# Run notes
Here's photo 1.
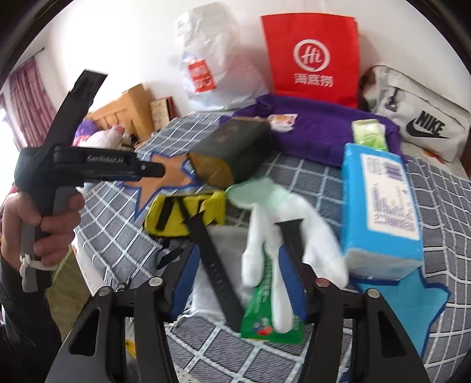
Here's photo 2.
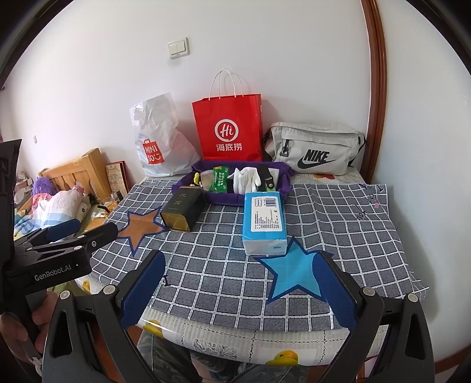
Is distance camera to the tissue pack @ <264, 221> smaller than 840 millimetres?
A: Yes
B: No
A
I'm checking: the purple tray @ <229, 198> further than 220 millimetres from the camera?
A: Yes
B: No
A
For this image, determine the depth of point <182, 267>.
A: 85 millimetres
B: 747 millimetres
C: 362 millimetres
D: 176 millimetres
C
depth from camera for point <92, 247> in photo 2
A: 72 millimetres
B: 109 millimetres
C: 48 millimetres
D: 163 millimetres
B
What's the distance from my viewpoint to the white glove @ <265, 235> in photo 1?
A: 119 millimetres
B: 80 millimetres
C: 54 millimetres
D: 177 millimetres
D
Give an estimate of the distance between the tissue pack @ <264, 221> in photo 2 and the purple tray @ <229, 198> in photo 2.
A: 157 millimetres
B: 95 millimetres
A
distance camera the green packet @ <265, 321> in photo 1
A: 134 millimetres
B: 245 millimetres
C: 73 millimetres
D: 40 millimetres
A
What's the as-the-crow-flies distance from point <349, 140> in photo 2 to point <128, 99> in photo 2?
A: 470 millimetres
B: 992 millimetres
B
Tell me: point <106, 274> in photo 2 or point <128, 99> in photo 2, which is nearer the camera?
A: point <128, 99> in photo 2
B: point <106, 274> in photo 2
B
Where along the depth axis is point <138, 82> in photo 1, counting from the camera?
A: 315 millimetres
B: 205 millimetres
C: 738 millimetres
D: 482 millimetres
C
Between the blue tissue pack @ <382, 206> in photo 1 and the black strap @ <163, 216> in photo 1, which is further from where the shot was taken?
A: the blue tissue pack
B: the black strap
B
